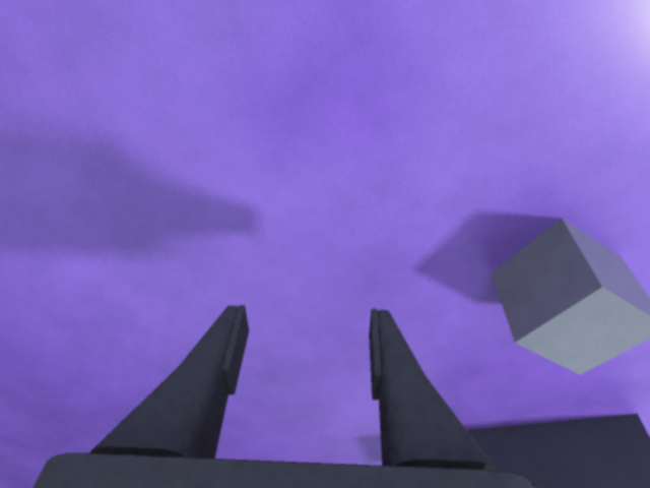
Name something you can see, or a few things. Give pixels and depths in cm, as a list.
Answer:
- block (572, 299): 15.4 cm

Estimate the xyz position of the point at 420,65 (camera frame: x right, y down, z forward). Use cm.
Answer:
(3.1, -5.7, 13.8)

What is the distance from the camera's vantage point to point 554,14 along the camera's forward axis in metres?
0.127

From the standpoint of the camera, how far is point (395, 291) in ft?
0.679

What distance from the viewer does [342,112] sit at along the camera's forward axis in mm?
150

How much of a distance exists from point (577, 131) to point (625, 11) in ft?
0.123

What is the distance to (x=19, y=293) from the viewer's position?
22.2 centimetres

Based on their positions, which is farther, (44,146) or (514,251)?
(514,251)

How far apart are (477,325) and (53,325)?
227 millimetres

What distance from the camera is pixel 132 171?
170 mm

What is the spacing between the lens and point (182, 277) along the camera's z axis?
20.8 cm

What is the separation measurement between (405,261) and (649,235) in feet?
0.324

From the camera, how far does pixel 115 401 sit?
29.0 centimetres

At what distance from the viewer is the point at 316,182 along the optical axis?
0.554 ft

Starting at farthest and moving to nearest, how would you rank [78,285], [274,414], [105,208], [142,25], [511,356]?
[274,414]
[511,356]
[78,285]
[105,208]
[142,25]

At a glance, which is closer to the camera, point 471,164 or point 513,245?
point 471,164

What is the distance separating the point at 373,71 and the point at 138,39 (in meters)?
0.075

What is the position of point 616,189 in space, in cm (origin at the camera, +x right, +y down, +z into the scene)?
(11.1, -2.1, 16.4)
